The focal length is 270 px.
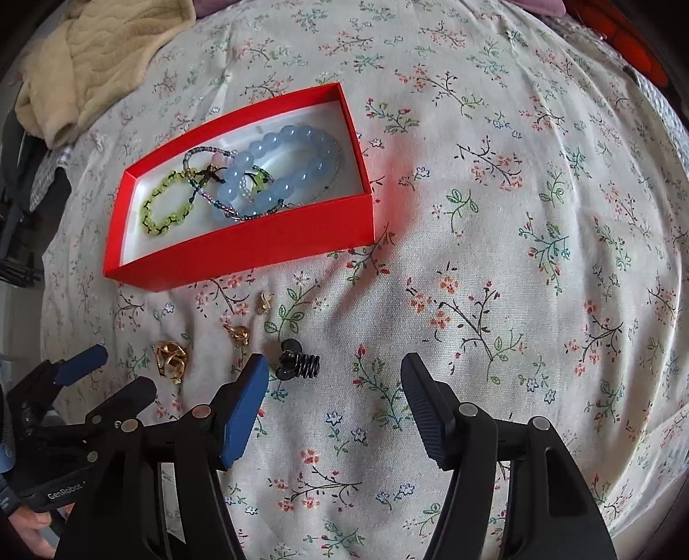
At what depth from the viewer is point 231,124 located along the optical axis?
5.75 inches

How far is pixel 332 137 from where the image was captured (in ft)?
0.454

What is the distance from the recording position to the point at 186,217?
151 millimetres

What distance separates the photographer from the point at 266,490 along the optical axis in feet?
0.459

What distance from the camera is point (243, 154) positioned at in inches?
5.46

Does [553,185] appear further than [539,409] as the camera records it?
Yes

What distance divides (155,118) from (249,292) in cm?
30.4

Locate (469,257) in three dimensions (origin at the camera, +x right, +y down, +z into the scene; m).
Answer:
(0.080, -0.020, 0.145)

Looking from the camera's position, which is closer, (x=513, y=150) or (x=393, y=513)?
(x=393, y=513)

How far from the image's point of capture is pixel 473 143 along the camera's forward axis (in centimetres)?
16.1

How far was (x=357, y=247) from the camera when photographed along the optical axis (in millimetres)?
165

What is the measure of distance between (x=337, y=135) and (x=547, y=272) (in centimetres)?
16.0

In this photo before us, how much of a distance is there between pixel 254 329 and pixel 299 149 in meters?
0.118

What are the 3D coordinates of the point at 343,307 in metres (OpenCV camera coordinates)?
(0.004, 0.010, 0.158)

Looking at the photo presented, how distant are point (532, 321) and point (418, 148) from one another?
0.466ft

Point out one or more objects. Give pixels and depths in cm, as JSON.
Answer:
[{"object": "bed", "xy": [517, 259], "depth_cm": 14.1}]

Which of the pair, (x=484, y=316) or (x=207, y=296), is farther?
(x=207, y=296)

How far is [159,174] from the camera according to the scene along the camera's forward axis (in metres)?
0.160
